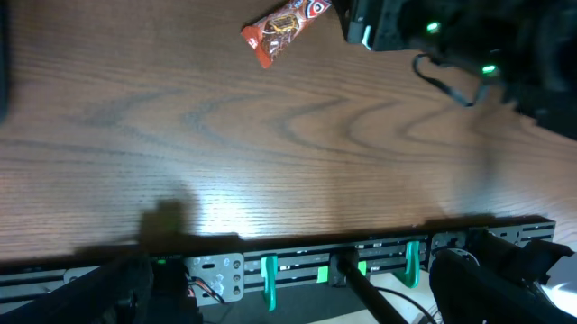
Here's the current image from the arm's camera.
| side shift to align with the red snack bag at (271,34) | Left by 2.3cm |
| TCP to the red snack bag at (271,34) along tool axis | 31.1cm |
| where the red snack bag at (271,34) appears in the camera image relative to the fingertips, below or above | Above |
